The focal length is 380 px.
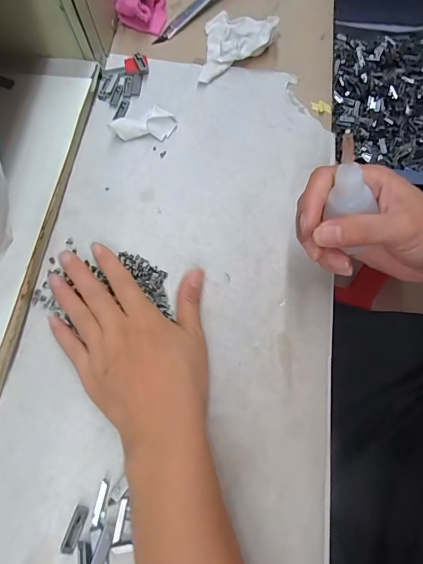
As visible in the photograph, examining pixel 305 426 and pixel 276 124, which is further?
pixel 276 124

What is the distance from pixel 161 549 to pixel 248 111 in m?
0.327

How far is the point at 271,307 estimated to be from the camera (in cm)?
28.7

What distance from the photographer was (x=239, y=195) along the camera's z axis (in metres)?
0.319

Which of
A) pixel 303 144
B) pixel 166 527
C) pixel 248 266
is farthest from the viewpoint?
pixel 303 144

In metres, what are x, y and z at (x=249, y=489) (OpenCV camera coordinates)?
(0.024, 0.131, 0.249)

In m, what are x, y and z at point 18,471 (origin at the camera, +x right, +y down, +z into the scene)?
(-0.127, 0.124, 0.260)

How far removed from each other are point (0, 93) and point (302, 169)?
0.898 ft

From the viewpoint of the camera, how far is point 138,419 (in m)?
0.221

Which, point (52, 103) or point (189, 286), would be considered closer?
point (189, 286)

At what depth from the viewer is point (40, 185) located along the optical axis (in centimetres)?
30.6

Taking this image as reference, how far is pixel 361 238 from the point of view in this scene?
0.725 feet

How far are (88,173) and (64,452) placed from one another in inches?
8.62

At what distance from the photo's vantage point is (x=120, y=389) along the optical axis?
23.6 cm

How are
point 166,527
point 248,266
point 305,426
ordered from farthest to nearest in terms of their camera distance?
point 248,266 → point 305,426 → point 166,527

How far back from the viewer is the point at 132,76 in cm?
35.7

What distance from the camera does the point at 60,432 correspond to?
10.52 inches

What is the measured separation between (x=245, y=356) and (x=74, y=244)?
0.530ft

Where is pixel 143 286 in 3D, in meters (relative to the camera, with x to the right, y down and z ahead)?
(-0.051, 0.003, 0.293)

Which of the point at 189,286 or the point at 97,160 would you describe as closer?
the point at 189,286

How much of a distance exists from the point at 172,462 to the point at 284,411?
0.093 metres

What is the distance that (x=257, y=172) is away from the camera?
325 mm

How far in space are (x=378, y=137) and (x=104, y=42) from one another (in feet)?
1.415
